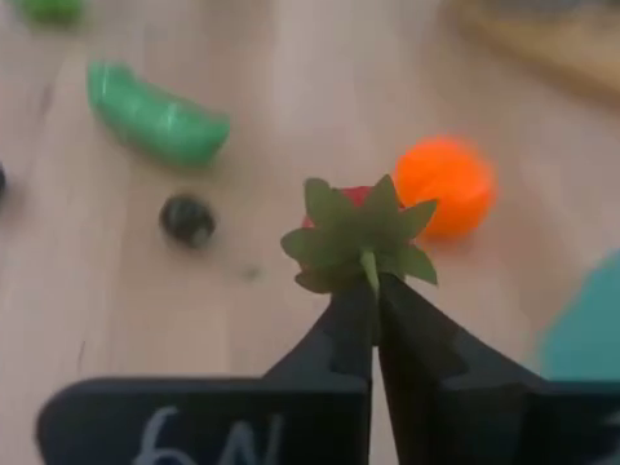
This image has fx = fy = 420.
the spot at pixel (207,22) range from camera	31.3 cm
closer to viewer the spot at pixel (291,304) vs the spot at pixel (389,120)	the spot at pixel (291,304)
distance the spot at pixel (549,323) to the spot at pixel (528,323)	1.1 cm
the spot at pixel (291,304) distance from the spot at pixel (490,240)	11.6 cm
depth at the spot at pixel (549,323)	20.3 cm
